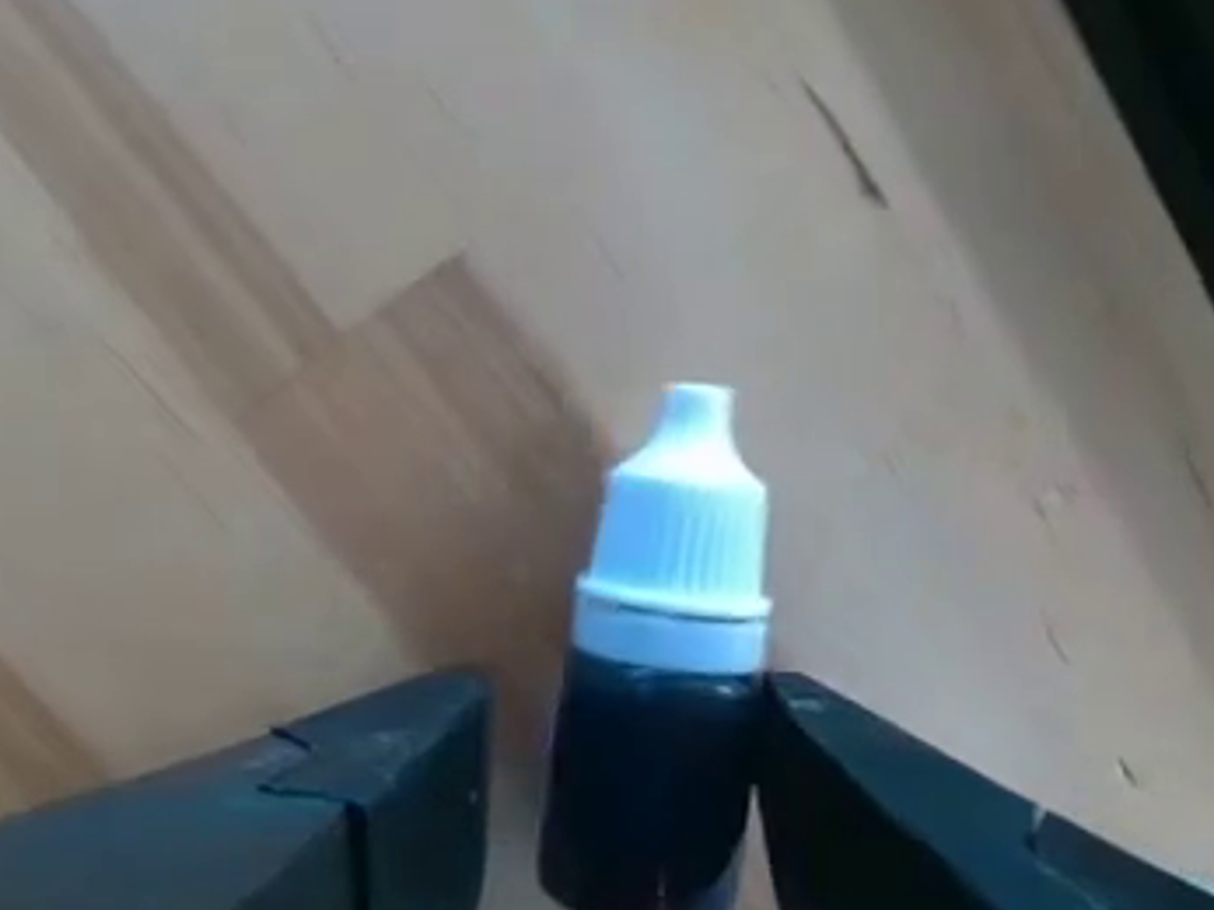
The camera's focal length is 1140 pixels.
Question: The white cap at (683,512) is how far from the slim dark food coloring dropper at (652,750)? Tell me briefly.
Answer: Around 2.0 cm, point to point.

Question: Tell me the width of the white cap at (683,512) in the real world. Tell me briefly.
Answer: 1.3 cm

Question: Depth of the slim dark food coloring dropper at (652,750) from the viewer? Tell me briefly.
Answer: Somewhere near 9.5 cm.

